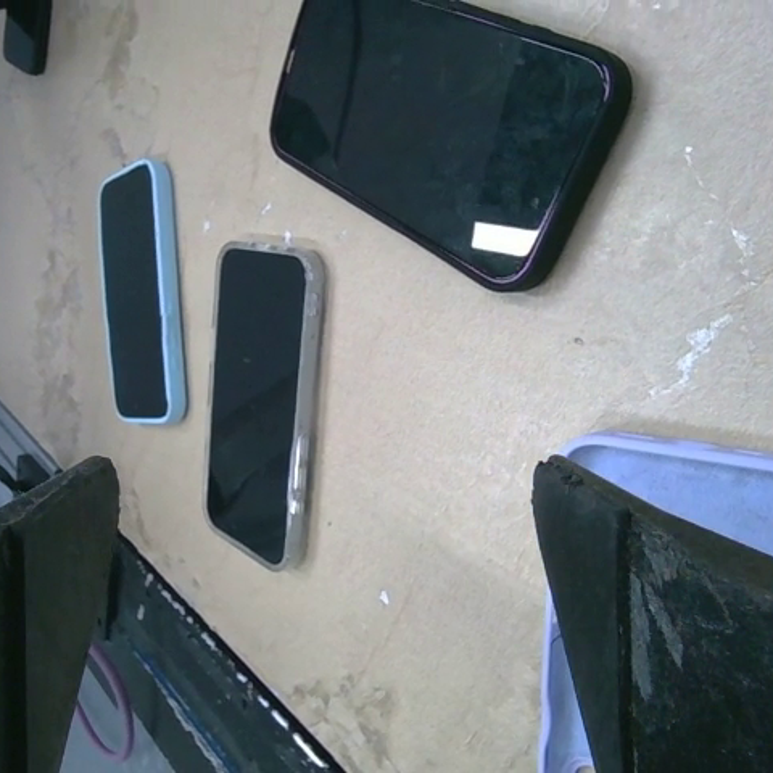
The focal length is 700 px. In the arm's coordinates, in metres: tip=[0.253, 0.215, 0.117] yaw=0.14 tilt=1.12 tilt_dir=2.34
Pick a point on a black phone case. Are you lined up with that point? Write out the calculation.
Black phone case: at (559, 218)
Spot straight below the gripper: (590, 428)
Offset right in the image ~ -0.004 m
Offset up in the image ~ 0.063 m
Image right, in the arm's axes = (cos(yaw), sin(yaw)) = (cos(0.14), sin(0.14)) = (0.990, 0.140)
Image up, in the arm's axes = (-sin(yaw), cos(yaw)) = (-0.140, 0.990)
Move = offset right * image right + offset up * image up = -0.004 * (0.990, 0.140) + 0.063 * (-0.140, 0.990) = (-0.013, 0.062) m
Goal = tip + move = (0.253, 0.215) + (-0.013, 0.062) = (0.240, 0.277) m
Distance to move = sqrt((-0.013)**2 + 0.062**2) = 0.063 m
Lined up (within 0.02 m)? 0.063 >= 0.02, so no
